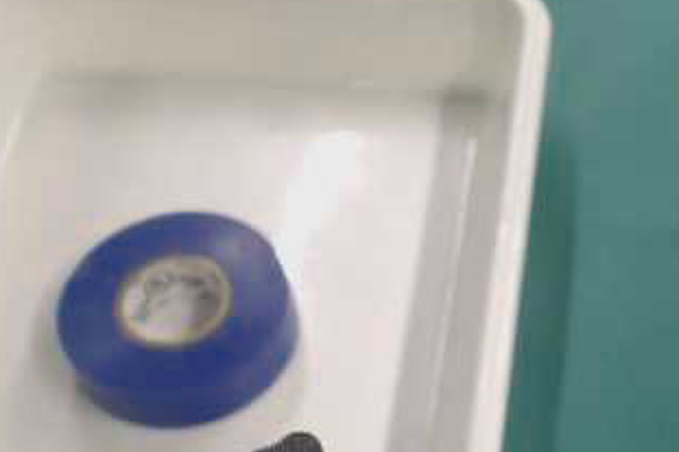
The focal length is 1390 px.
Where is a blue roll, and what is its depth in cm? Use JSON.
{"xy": [175, 313], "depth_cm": 46.5}
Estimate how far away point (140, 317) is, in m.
0.460
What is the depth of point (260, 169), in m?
0.518
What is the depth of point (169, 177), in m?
0.516
